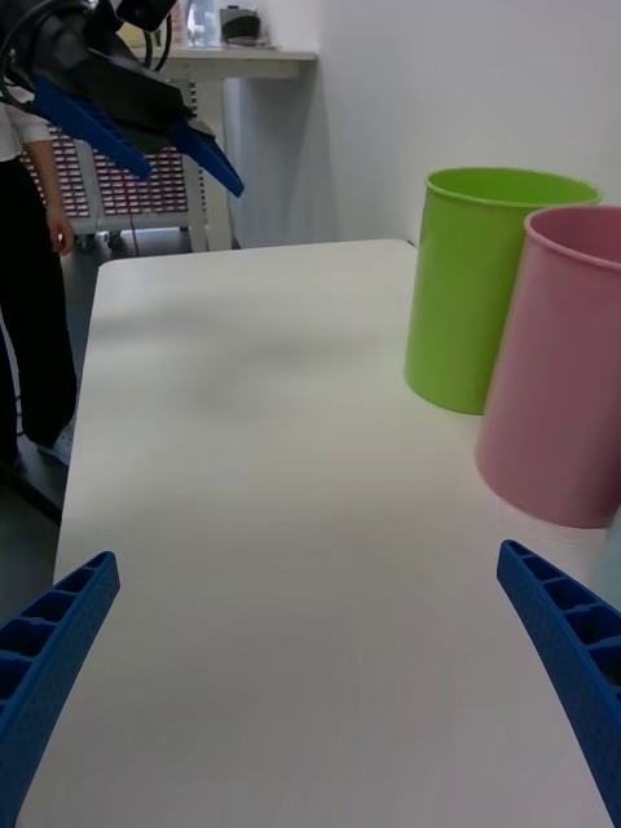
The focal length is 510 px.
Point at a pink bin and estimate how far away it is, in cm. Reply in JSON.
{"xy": [553, 415], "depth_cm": 38.2}
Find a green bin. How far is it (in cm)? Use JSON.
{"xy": [471, 234], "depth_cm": 45.1}
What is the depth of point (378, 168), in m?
1.141
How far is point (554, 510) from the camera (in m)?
0.422
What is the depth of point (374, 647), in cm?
34.1
